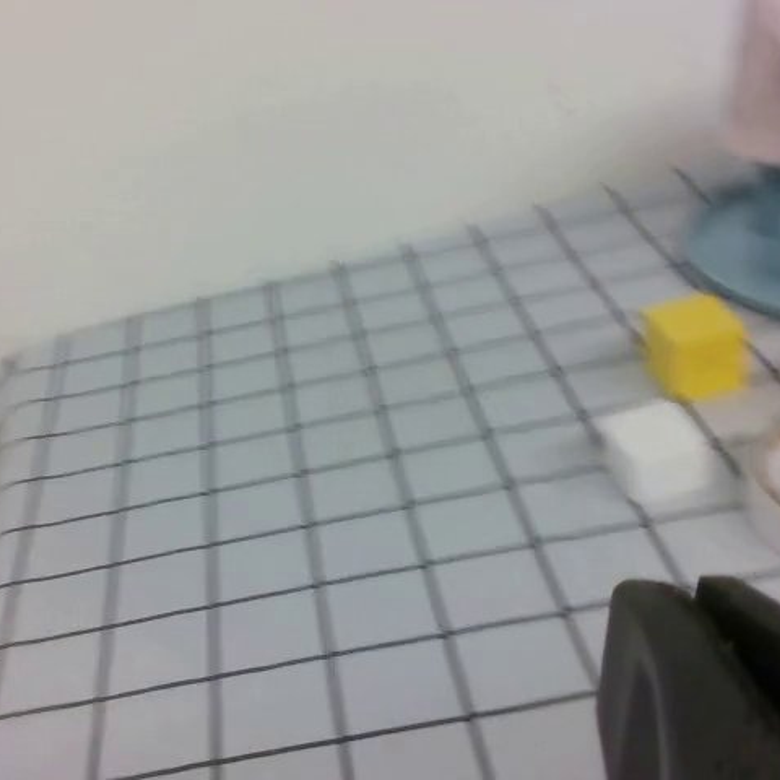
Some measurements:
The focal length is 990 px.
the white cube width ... 4 centimeters
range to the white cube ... 42 centimeters
